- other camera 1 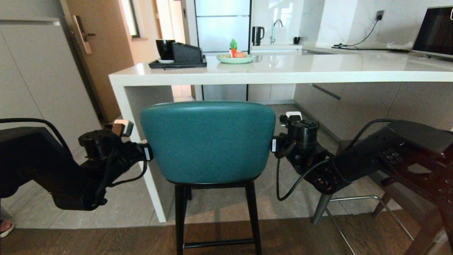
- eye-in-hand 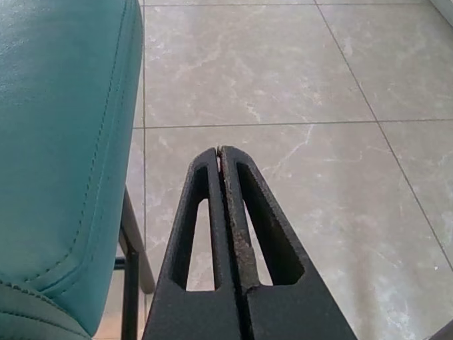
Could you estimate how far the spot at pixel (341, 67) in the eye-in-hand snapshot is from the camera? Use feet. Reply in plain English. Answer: Roughly 4.4 feet.
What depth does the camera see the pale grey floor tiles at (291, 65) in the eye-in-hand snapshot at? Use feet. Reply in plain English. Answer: Its depth is about 4.4 feet.
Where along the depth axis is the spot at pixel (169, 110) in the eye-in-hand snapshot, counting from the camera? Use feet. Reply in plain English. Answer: 3.8 feet from the camera.
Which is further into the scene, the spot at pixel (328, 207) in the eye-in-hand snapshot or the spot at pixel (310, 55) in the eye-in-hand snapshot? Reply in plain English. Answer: My answer is the spot at pixel (310, 55) in the eye-in-hand snapshot.
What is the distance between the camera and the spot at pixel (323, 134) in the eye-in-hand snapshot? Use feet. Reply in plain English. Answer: Roughly 3.7 feet from the viewpoint.
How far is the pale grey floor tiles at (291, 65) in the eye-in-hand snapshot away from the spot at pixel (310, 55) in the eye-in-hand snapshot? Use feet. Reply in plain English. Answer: About 0.3 feet, straight-line.
